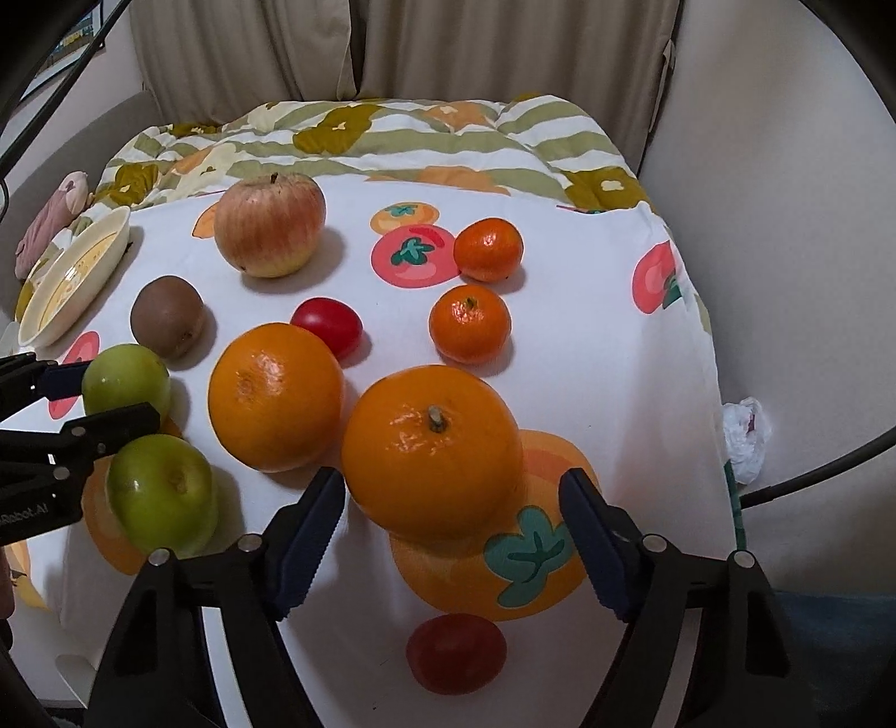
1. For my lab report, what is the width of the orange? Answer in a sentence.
The physical width of the orange comes out to 2.3 in.
